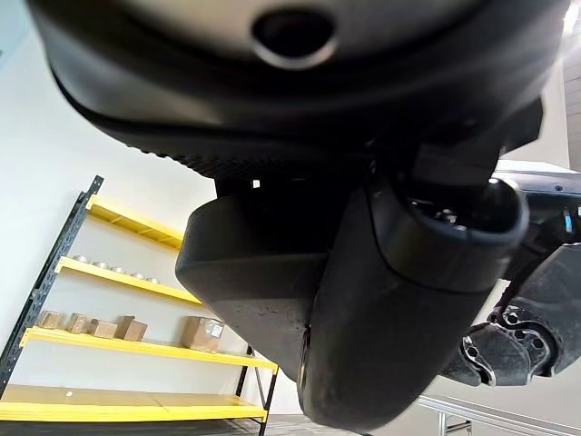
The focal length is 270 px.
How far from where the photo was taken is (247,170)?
82 mm

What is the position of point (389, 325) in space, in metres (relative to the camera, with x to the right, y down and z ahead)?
(0.022, 0.025, 0.070)

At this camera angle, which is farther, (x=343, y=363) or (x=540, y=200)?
(x=540, y=200)

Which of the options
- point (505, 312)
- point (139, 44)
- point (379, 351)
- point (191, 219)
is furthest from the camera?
point (505, 312)

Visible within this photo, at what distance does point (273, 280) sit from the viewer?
94 mm

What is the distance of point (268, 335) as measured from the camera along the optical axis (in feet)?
0.37

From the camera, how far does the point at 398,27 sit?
0.05m

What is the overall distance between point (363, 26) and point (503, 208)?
0.172 feet

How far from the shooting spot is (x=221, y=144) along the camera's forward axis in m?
0.07

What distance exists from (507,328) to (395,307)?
12.9cm

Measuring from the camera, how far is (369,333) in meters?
0.07

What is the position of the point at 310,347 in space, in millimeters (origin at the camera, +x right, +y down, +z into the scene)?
(3, 44, 102)

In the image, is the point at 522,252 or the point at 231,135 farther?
the point at 522,252

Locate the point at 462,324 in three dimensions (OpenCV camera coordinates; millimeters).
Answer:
(40, 24, 69)

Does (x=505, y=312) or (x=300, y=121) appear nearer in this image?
(x=300, y=121)

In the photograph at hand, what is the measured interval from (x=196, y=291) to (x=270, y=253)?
1.42 inches

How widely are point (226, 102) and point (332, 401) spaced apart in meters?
0.10

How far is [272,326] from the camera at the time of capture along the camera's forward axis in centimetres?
10.9

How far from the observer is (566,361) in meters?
0.14

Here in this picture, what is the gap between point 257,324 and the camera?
0.11 meters

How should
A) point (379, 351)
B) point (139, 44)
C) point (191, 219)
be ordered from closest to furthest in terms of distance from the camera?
point (139, 44), point (379, 351), point (191, 219)

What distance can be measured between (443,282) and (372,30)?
5.2cm
